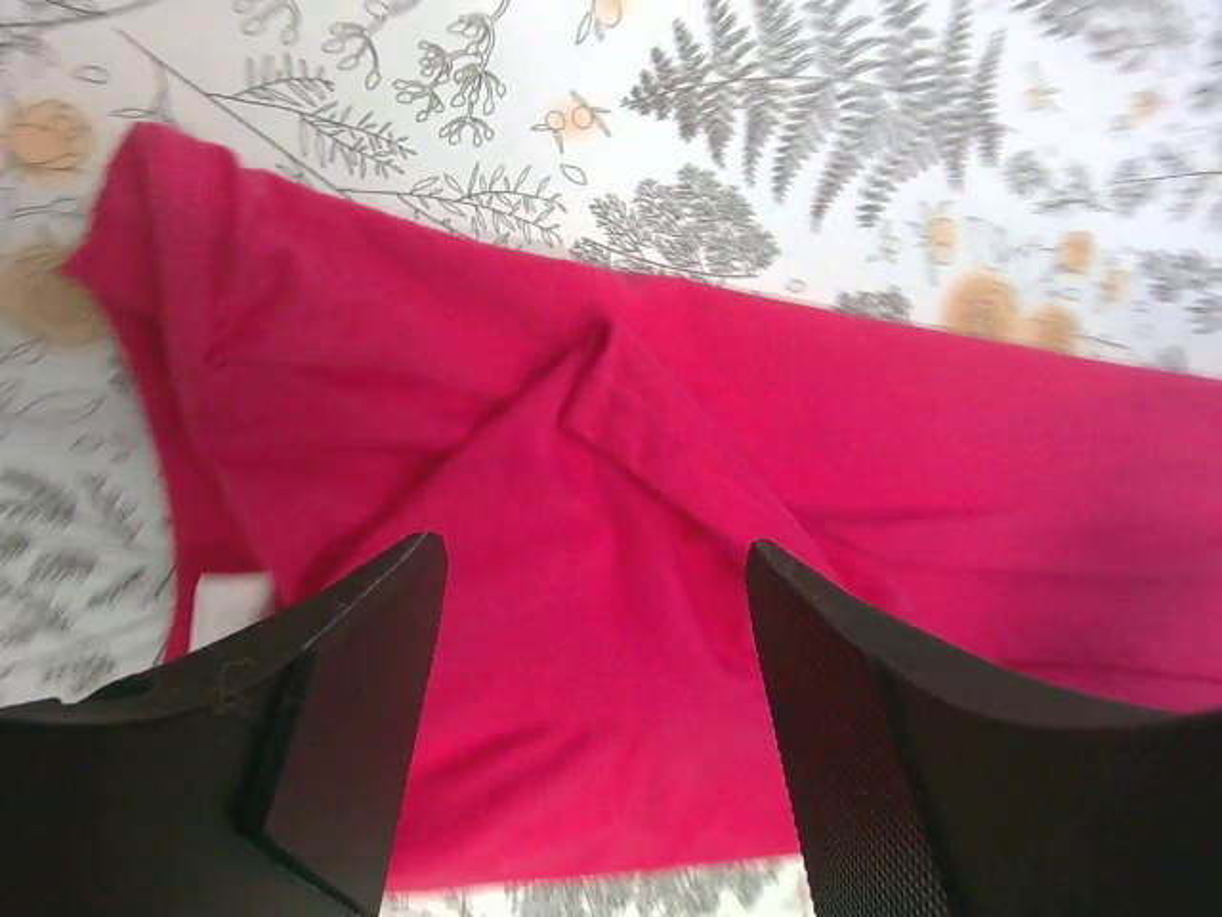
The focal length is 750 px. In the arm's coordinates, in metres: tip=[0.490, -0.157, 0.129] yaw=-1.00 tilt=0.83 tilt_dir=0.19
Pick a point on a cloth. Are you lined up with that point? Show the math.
Cloth: pixel (600, 430)
Going straight down, the gripper lands at: (483, 489)
Error right in the picture: about 0.037 m
Error up in the picture: about 0.018 m
Picture right, in the arm's axes = (cos(yaw), sin(yaw)) = (cos(-1.00), sin(-1.00)) = (0.540, -0.841)
Picture up, in the arm's axes = (-sin(yaw), cos(yaw)) = (0.841, 0.540)
Move = error right * picture right + error up * picture up = 0.037 * (0.540, -0.841) + 0.018 * (0.841, 0.540) = (0.035, -0.021) m
Goal = tip + move = (0.490, -0.157) + (0.035, -0.021) = (0.525, -0.178) m
Length of the move = sqrt(0.035^2 + (-0.021)^2) = 0.041 m
Lined up (within 0.02 m)? 0.041 >= 0.02, so no
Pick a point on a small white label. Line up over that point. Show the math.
Small white label: pixel (231, 600)
Going straight down, the gripper lands at: (483, 489)
Error right in the picture: about -0.072 m
Error up in the picture: about -0.027 m
Picture right, in the arm's axes = (cos(yaw), sin(yaw)) = (cos(-1.00), sin(-1.00)) = (0.540, -0.841)
Picture up, in the arm's axes = (-sin(yaw), cos(yaw)) = (0.841, 0.540)
Move = error right * picture right + error up * picture up = -0.072 * (0.540, -0.841) + (-0.027) * (0.841, 0.540) = (-0.062, 0.046) m
Goal = tip + move = (0.490, -0.157) + (-0.062, 0.046) = (0.428, -0.111) m
Length of the move = sqrt((-0.062)^2 + 0.046^2) = 0.077 m
Lined up before moving (within 0.02 m)? 0.077 >= 0.02, so no
